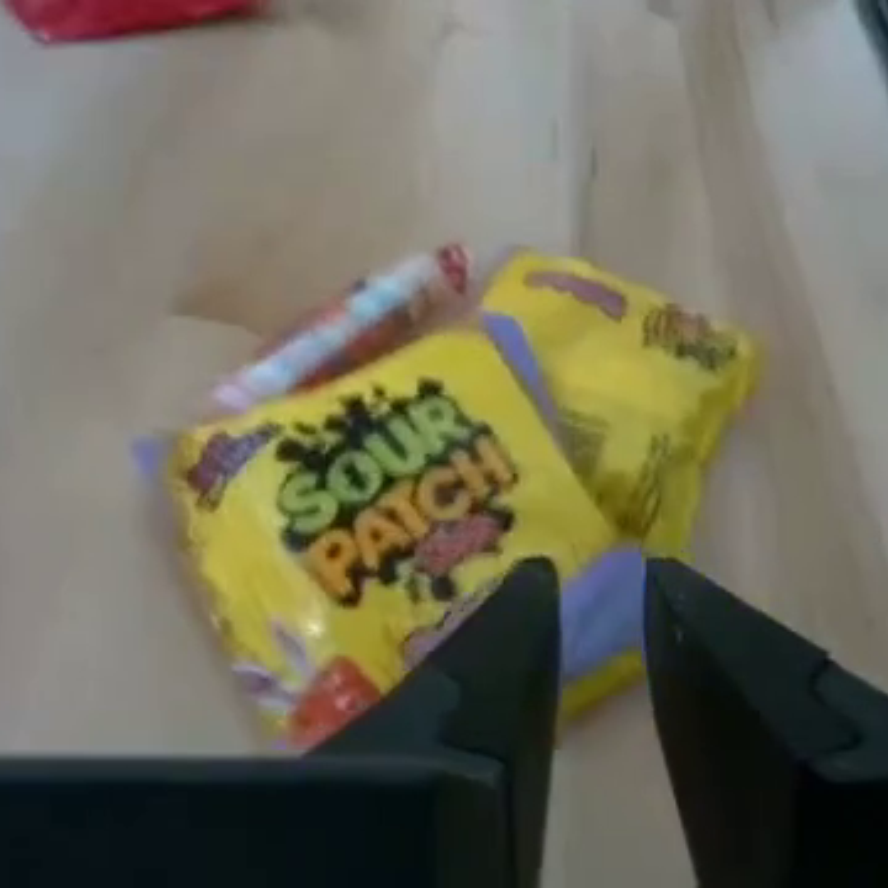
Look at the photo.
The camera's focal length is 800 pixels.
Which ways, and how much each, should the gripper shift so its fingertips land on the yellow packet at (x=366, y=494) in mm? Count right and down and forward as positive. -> [-38, -2, +28]
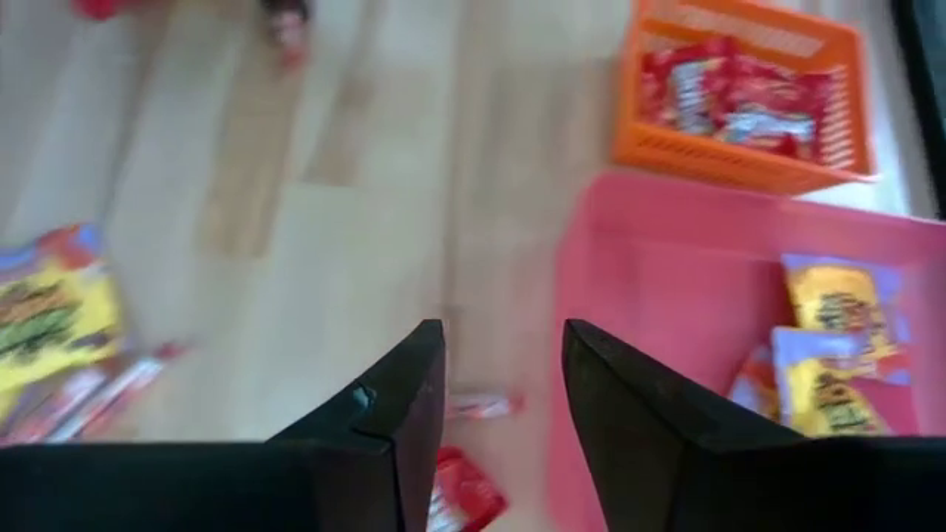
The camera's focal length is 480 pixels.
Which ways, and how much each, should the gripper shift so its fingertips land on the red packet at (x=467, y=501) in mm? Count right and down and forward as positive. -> [-12, +134, +81]
